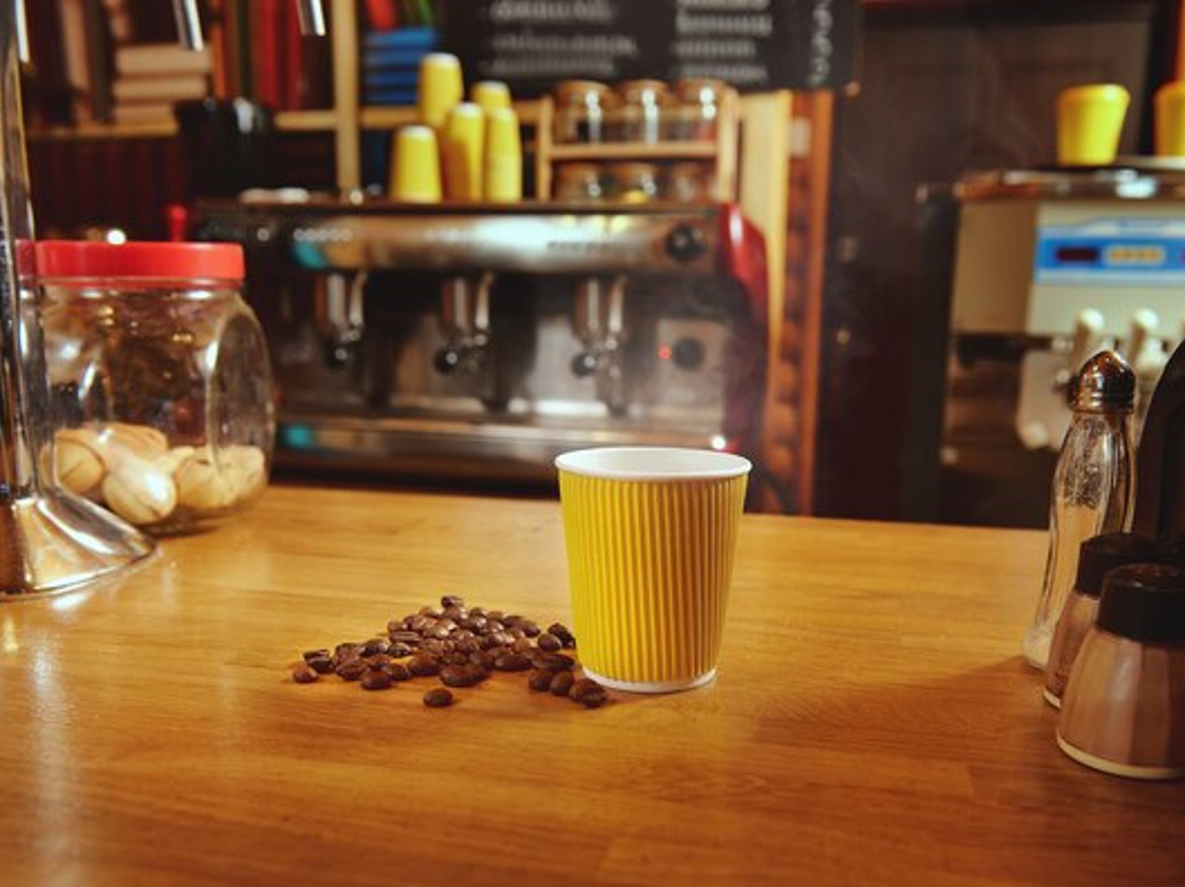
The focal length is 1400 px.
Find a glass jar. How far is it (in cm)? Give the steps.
Position in the image: (155, 379)
Opposite edges: (115, 245), (200, 527)
Span in pixels = sqrt((200 - 115)^2 + (527 - 245)^2) = 295 px
True span ≈ 20.0 cm
Depth = focal length * true span / span in pixels = 1400 * 20.0 / 295 = 94.9 cm
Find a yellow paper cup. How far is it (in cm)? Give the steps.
Position in the image: (650, 561)
Opposite edges: (648, 691), (652, 449)
Span in pixels = sqrt((652 - 648)^2 + (691 - 449)^2) = 242 px
True span ≈ 10.7 cm
Depth = focal length * true span / span in pixels = 1400 * 10.7 / 242 = 61.9 cm
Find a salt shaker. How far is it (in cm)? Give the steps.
Position in the image: (1085, 484)
Opposite edges: (1040, 668), (1118, 357)
Span in pixels = sqrt((1118 - 1040)^2 + (668 - 357)^2) = 321 px
True span ≈ 14.8 cm
Depth = focal length * true span / span in pixels = 1400 * 14.8 / 321 = 64.5 cm
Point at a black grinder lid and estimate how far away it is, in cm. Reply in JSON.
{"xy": [1152, 603], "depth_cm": 53.9}
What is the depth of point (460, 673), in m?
0.64
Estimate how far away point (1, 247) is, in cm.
77.9
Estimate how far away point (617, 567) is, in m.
0.62
